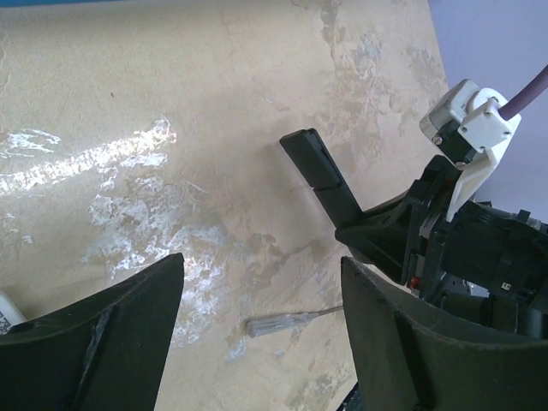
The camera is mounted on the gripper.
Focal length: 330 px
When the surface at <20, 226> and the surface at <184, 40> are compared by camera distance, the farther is the surface at <184, 40>.
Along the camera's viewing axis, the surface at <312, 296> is 341 millimeters out.
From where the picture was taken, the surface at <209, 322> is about 264 millimeters away.
